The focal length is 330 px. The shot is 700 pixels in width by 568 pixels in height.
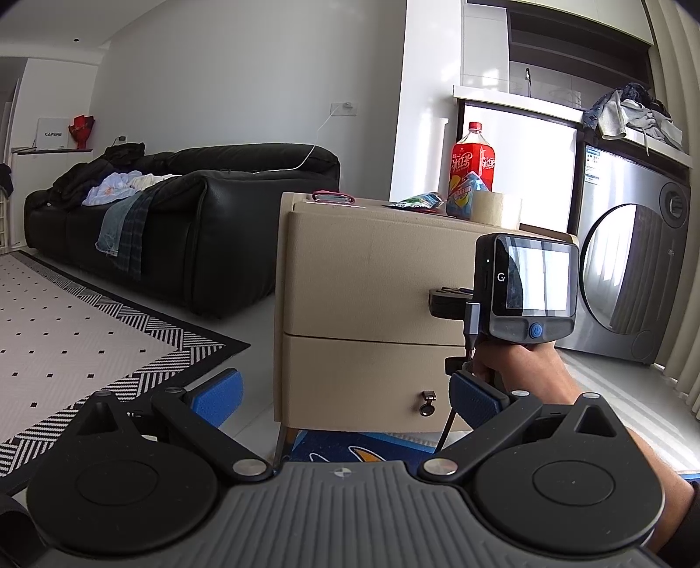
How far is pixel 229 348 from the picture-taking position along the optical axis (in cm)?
89.5

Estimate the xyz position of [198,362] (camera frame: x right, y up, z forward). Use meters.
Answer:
(-0.389, -0.187, 0.795)

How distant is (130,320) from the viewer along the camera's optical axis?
96.5 centimetres

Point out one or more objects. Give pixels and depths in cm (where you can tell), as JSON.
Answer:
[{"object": "beige two-drawer cabinet", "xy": [368, 279], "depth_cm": 38.9}, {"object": "black sofa", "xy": [197, 218], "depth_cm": 88.8}, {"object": "blue mat", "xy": [364, 449], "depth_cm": 55.7}, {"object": "pink clip", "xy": [333, 198]}, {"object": "washing machine", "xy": [629, 279]}, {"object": "black-and-white rug", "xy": [65, 332], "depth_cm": 78.8}]

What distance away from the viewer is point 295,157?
1545 mm

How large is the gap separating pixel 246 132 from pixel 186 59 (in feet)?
3.63

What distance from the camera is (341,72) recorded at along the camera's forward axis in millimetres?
1671

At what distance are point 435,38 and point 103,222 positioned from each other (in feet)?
5.43

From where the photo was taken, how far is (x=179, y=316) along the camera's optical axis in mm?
1048

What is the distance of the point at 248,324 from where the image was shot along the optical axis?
3.498 feet

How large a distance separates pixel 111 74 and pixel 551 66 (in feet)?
13.77

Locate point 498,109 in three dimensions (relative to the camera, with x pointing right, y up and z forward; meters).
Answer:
(0.566, 0.673, 0.969)

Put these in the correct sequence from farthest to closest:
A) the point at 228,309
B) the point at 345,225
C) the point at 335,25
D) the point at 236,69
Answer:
the point at 236,69, the point at 335,25, the point at 228,309, the point at 345,225

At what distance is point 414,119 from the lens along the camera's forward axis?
3.924 ft

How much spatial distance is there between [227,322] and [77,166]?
62.60 inches

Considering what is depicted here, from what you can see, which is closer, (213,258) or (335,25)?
(213,258)

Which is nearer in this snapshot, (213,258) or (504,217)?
(504,217)

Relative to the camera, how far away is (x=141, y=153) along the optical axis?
221.3 centimetres
